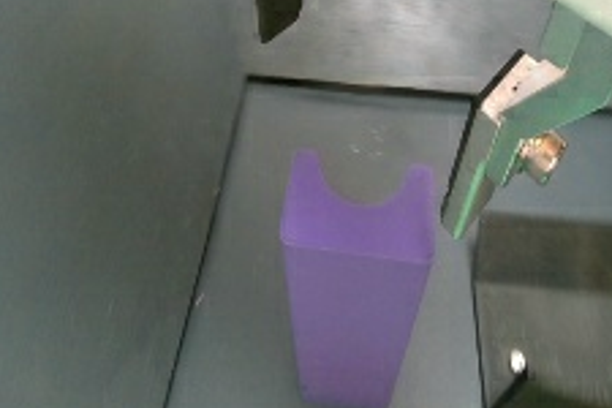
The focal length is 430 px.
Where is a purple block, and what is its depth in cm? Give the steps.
Pixel: (354, 273)
Edges: (288, 273), (422, 292)
Apparent span = √((422 − 288)² + (292 − 273)²) = 135 px
Real span ≈ 5.5 cm
Distance from the camera = focal length × real span / apparent span = 430 × 5.5 / 135 = 17.5 cm
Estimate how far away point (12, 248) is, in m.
0.228
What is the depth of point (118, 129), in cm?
29.3
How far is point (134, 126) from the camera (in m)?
0.303
